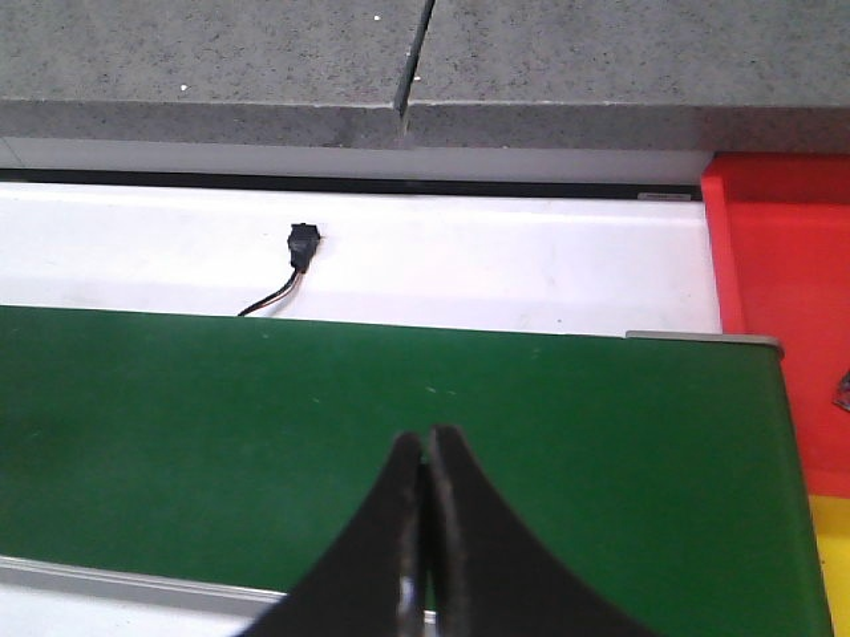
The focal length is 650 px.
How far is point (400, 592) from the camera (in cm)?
6.7
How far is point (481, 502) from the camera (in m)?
0.086
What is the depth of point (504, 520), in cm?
8.2
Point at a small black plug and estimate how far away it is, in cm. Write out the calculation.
Location: (306, 238)
Edge pixels: (294, 268), (309, 225)
Span in pixels = √((309 − 294)² + (268 − 225)²) = 46 px
Actual span ≈ 3.7 cm
Depth = focal length × actual span / span in pixels = 650 × 3.7 / 46 = 52.3 cm
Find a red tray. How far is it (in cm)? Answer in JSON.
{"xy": [777, 209], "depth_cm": 48.4}
